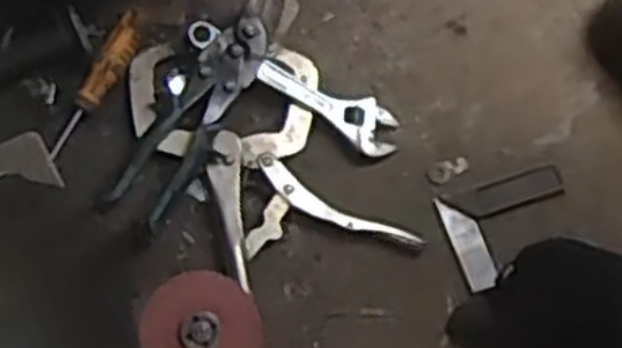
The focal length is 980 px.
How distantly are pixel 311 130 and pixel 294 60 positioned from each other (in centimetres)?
6.6

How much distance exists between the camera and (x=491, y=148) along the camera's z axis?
0.884 metres

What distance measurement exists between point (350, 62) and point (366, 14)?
56 millimetres

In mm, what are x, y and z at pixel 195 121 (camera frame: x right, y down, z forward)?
(-98, -45, 831)

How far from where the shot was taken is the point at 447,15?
902mm

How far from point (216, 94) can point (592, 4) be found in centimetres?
36.0

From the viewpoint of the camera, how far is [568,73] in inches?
35.86

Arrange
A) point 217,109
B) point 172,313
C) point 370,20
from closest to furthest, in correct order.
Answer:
point 172,313 < point 217,109 < point 370,20

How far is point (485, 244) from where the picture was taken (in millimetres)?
851

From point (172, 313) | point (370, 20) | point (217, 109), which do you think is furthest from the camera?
point (370, 20)

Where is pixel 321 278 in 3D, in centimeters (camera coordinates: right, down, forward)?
(0.8, 8.6, 82.7)

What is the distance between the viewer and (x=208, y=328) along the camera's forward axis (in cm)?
71.7

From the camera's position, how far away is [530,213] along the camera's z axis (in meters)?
0.866

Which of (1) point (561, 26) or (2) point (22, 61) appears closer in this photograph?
(2) point (22, 61)

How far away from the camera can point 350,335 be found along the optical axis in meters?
0.822

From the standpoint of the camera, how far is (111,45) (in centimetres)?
83.0

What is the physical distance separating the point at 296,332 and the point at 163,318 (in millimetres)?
145

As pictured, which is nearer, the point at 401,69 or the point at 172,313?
the point at 172,313

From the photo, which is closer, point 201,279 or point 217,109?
point 201,279

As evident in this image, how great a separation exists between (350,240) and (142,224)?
17.4cm

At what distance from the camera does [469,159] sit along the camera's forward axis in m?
0.878

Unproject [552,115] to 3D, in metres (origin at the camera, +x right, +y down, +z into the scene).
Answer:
(0.211, -0.052, 0.898)

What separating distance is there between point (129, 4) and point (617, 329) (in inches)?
21.20
